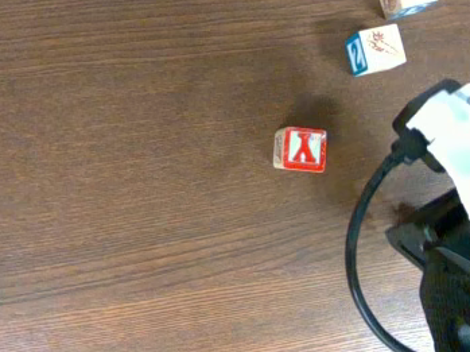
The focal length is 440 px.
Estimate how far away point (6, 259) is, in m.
0.32
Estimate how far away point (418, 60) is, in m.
0.36
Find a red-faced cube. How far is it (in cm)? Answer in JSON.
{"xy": [300, 142], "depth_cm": 31.2}
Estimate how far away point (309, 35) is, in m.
0.35
